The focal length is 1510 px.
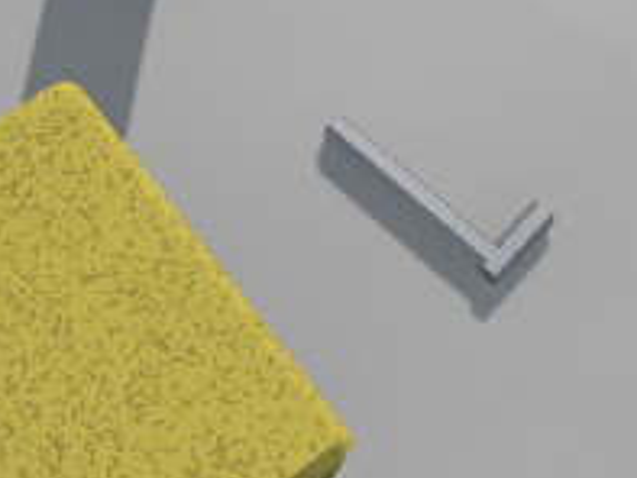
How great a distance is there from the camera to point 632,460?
0.212m

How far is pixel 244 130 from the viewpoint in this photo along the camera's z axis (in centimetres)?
22.2

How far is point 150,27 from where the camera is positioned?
0.740 feet

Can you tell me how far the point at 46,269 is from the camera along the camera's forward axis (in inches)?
7.08

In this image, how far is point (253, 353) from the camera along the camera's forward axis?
17.9cm

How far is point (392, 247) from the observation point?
0.717 feet

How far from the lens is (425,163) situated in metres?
0.223

